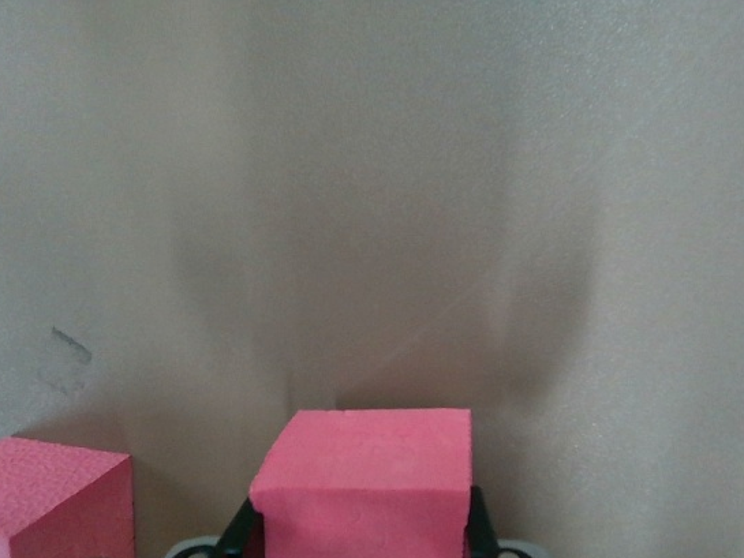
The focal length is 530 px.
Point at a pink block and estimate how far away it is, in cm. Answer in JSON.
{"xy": [361, 490], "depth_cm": 13.3}
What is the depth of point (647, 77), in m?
0.16
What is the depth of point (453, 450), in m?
0.15
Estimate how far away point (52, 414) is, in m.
0.22
